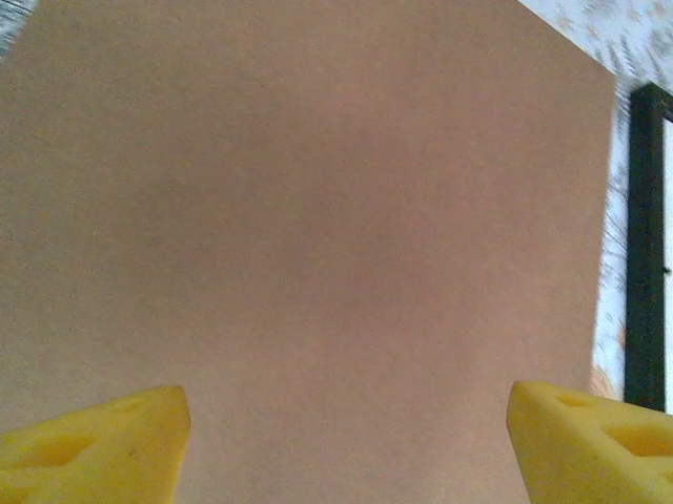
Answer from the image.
Operator: How far away from the viewer does point [652, 397] sit?
(1) 12.5 cm
(2) 3.4 cm
(3) 6.5 cm
(4) 24.0 cm
Robot: 4
Operator: Looking at this photo, what's the depth of point [467, 301]?
(1) 20.2 cm
(2) 41.4 cm
Robot: 1
Operator: Tell me the distance from the viewpoint to point [372, 56].
(1) 10.1 cm
(2) 20.0 cm
(3) 39.8 cm
(4) 78.9 cm
Robot: 2
Operator: What's the depth to point [609, 236]?
(1) 16.4 cm
(2) 26.2 cm
Robot: 2
Operator: Which of the two, point [621, 277] or point [653, 426], is further from the camera?
(1) point [621, 277]
(2) point [653, 426]
Robot: 1
Operator: Where along the depth axis is point [270, 275], counting from the camera?
(1) 30.3 cm
(2) 16.3 cm
(3) 56.0 cm
Robot: 2
Operator: Point [609, 236] to point [653, 426], how far?
(1) 60.6 cm
(2) 37.4 cm
(3) 98.4 cm
(4) 23.0 cm
Robot: 4
